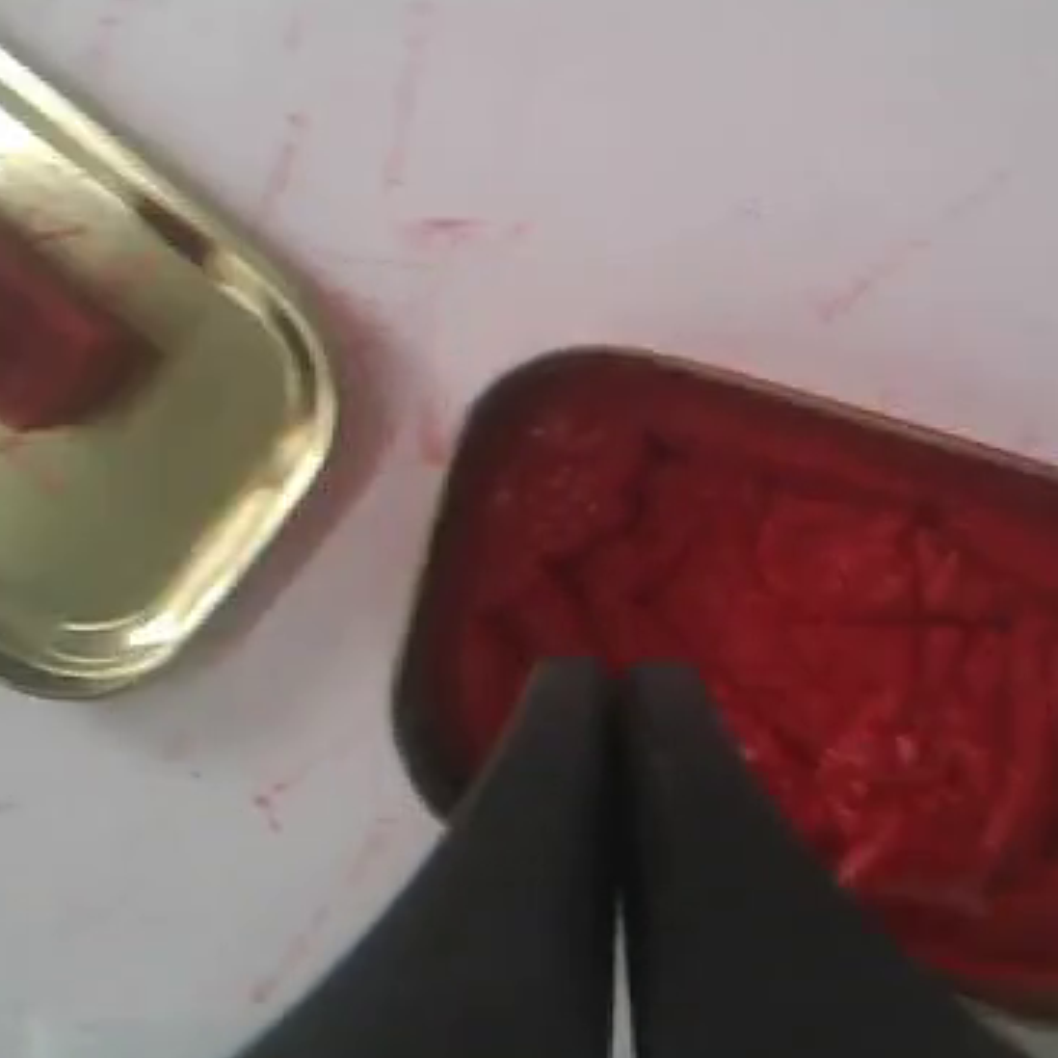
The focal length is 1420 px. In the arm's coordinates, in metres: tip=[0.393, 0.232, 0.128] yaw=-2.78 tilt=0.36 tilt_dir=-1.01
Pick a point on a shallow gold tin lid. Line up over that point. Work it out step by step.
Shallow gold tin lid: pixel (70, 553)
Spot straight below the gripper: (635, 650)
Offset right in the picture ≈ -0.099 m
Offset up in the picture ≈ 0.012 m
Picture right, in the arm's axes = (cos(yaw), sin(yaw)) = (cos(-2.78), sin(-2.78)) = (-0.935, -0.354)
Picture up, in the arm's axes = (-sin(yaw), cos(yaw)) = (0.354, -0.935)
Move = offset right × picture right + offset up × picture up = -0.099 × (-0.935, -0.354) + 0.012 × (0.354, -0.935) = (0.097, 0.024) m
Target = tip + move = (0.393, 0.232) + (0.097, 0.024) = (0.490, 0.256) m
Distance to move = √(0.097² + 0.024²) = 0.100 m
Lined up before moving (within 0.02 m)? 0.100 ≥ 0.02, so no
